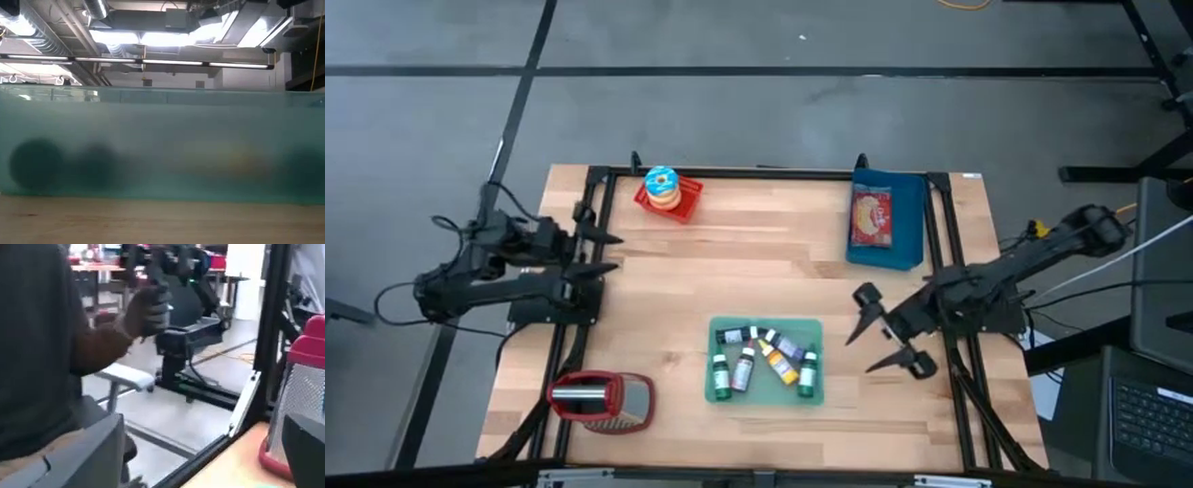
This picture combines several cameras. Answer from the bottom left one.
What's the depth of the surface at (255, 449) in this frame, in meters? Estimated at 0.608 meters.
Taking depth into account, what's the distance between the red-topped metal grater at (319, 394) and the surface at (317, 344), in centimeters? approx 7.2 centimeters
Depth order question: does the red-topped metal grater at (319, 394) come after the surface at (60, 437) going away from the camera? No
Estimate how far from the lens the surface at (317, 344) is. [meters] About 0.469 meters.
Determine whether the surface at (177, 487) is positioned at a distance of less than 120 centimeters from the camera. Yes
